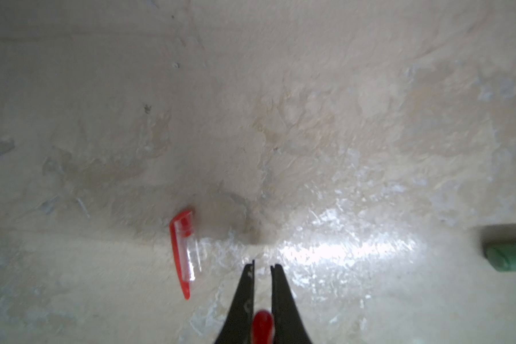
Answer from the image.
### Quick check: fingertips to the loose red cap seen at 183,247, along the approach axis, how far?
approx. 0.013 m

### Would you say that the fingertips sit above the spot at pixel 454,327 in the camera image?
yes

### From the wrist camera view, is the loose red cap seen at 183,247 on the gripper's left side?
yes

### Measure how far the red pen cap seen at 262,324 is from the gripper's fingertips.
approx. 0.035 m

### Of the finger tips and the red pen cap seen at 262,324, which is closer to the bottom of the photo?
the red pen cap seen at 262,324

